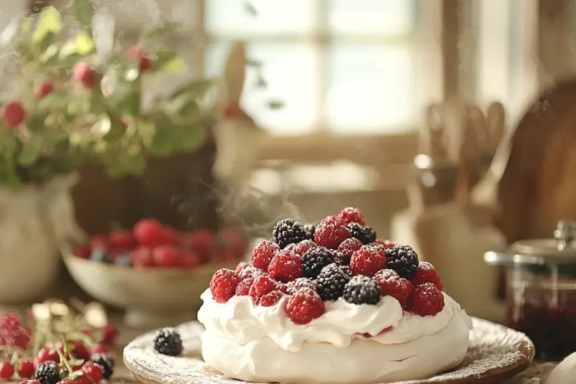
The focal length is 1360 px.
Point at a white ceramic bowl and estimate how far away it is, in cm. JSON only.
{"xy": [144, 289], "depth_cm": 138.8}
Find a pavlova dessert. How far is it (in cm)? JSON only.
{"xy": [332, 311], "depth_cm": 99.5}
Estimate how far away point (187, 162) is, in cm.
170.5
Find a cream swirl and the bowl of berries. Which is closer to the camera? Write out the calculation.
Cream swirl: pixel (323, 326), depth ≈ 99.3 cm
Bowl of berries: pixel (152, 269), depth ≈ 138.2 cm
Depths: 99.3 < 138.2
Answer: cream swirl
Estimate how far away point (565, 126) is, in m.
1.707
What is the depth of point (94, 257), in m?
1.403
